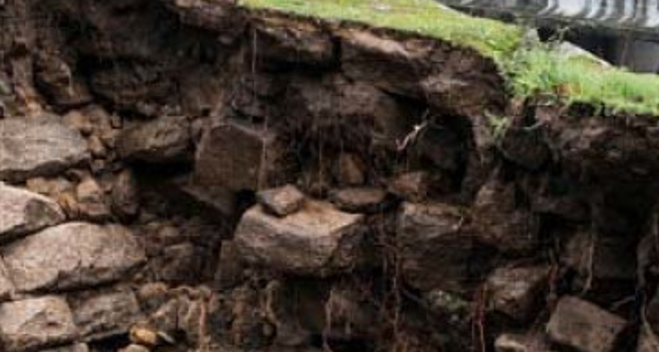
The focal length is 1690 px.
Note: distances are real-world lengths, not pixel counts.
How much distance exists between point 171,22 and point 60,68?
0.77 m

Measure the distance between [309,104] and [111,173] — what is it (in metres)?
1.58

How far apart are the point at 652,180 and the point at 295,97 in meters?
2.38

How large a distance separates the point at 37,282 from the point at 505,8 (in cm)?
654

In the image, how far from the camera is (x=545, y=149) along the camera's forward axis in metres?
8.90

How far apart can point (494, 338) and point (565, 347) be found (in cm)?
55

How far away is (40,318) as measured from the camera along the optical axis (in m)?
9.68

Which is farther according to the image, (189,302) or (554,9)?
(554,9)

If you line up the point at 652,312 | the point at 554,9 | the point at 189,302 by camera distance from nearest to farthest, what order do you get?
the point at 652,312 → the point at 189,302 → the point at 554,9

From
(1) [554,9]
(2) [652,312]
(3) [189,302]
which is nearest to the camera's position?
(2) [652,312]

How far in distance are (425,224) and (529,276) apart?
26.0 inches

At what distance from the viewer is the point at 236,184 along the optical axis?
33.7 feet

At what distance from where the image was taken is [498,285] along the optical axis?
9175mm

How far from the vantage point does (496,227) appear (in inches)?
362

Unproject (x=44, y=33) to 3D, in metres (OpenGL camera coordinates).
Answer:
(-1.82, 0.92, -10.69)

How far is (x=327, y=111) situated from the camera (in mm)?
9861

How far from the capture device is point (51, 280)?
994cm

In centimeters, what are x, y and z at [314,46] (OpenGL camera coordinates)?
(-9, 75, -980)

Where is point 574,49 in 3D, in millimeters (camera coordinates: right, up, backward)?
(1367, 708, -9696)

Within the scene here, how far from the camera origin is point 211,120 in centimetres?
1041

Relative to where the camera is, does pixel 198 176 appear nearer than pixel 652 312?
No

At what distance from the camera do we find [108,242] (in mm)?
10399

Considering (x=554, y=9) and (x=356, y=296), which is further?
(x=554, y=9)
